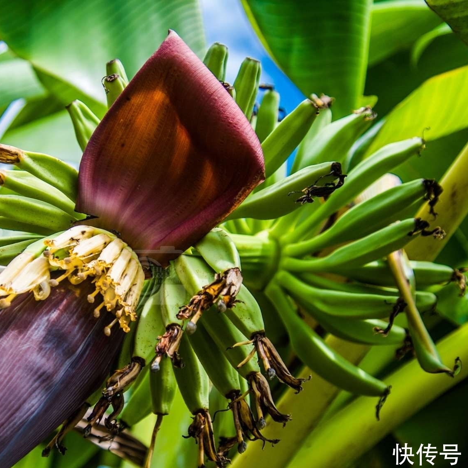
Input: What's the depth to the spot at 69,215 (mm)?
Output: Depth: 535 millimetres.
Input: depth of the green banana at pixel 364,247
Give it in mm.
Output: About 571 millimetres.
Input: The spot at 193,193 and the spot at 389,206: which is further from the camera?
Output: My answer is the spot at 389,206.
